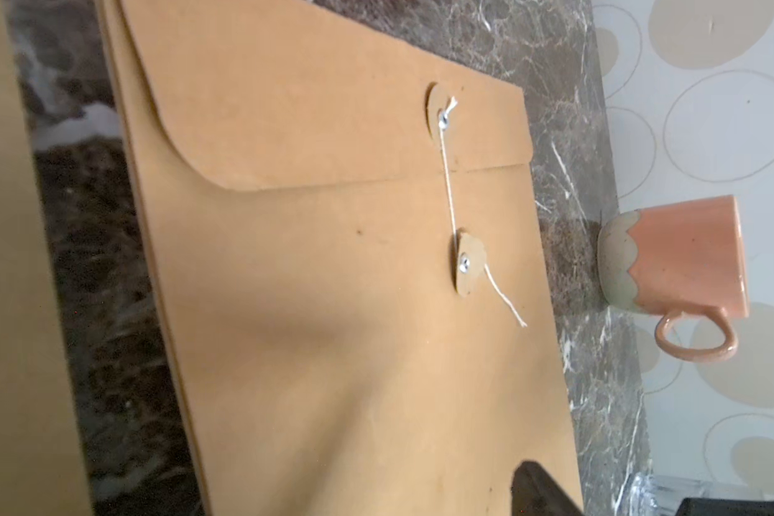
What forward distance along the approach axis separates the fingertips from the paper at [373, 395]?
2.9 centimetres.
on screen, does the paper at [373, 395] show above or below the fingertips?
Above.
